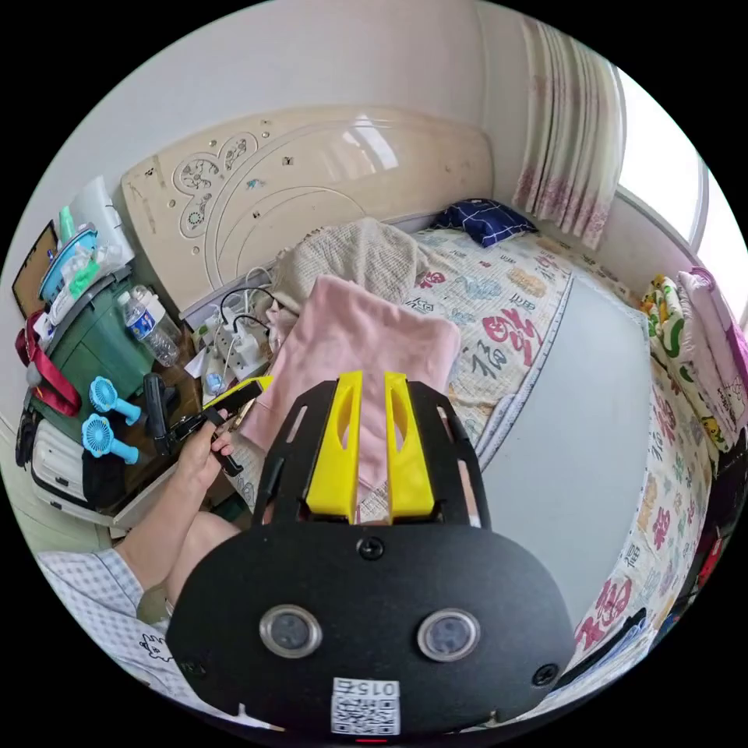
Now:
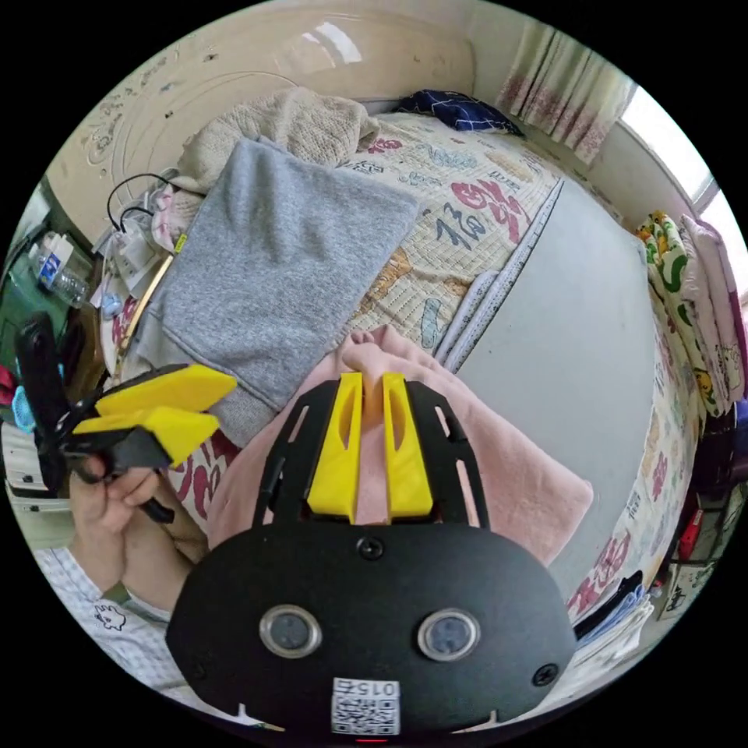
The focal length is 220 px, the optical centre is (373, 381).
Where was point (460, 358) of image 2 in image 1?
[487, 460]
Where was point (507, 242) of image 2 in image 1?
[522, 367]
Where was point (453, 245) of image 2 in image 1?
[483, 376]
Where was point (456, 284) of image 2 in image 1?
[485, 407]
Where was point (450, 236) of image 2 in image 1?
[482, 368]
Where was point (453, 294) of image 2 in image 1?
[483, 414]
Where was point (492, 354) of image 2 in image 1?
[506, 457]
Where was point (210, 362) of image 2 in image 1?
hidden
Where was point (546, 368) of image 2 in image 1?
[543, 463]
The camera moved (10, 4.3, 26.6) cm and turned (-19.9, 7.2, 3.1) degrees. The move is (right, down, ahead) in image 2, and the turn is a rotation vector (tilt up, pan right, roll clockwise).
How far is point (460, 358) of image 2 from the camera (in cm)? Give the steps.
Same point in image 1: (487, 460)
Lens distortion: too large to triangulate
Depth by eye ≈ 38.4 cm
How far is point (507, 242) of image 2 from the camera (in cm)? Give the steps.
Same point in image 1: (522, 367)
Lens distortion: too large to triangulate
Depth by eye ≈ 48.0 cm
